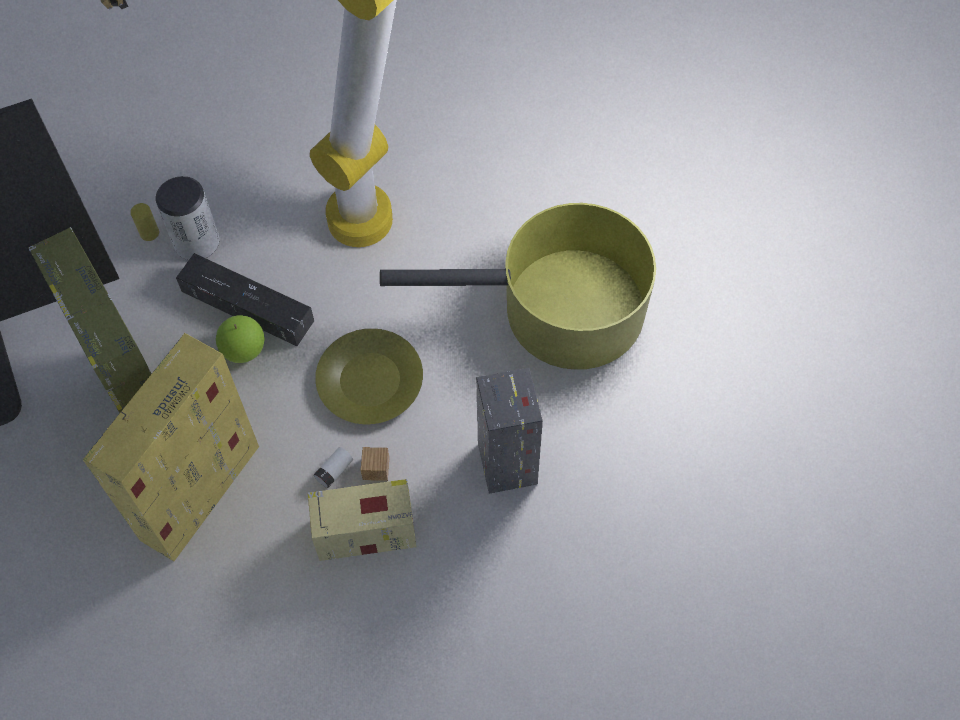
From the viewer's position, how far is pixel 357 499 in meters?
1.598

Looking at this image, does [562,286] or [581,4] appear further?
[581,4]

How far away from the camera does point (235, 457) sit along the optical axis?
1668 millimetres

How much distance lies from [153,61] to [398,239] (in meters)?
0.518

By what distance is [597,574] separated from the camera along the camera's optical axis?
163.7 cm

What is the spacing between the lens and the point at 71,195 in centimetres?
153.8

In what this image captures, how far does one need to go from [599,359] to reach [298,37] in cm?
74.4

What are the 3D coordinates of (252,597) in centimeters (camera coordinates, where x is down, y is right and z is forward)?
(29.9, -28.6, 162.7)

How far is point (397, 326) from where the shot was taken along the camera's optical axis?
1.807 metres

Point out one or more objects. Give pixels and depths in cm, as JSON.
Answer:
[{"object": "box", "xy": [175, 447], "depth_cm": 149.5}]

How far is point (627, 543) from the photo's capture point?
1.656m

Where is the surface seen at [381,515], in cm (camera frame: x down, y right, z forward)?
(19.1, -12.1, 158.8)

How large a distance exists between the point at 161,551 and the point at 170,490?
13.7 centimetres

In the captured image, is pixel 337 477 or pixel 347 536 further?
pixel 337 477

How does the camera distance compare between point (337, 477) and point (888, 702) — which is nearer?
point (888, 702)

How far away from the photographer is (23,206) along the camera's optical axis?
152.0cm

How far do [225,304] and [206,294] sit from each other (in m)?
0.031

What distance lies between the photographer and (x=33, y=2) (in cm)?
209.3
